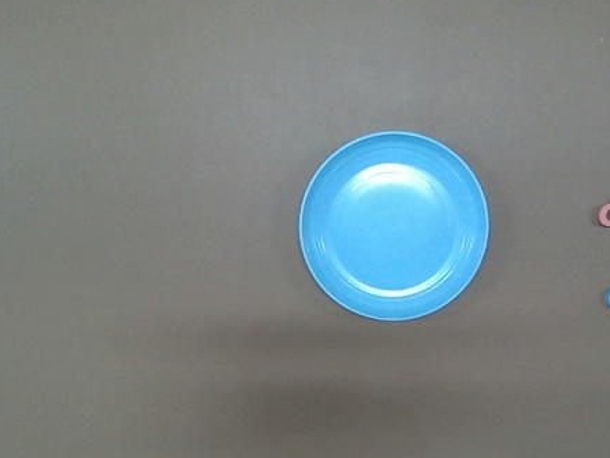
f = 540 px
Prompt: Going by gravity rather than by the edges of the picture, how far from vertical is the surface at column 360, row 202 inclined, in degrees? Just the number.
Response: 89

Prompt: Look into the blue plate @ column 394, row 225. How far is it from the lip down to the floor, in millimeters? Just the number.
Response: 19

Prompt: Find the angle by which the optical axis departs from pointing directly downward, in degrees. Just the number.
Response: 6

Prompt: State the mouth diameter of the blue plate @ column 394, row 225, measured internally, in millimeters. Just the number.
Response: 185

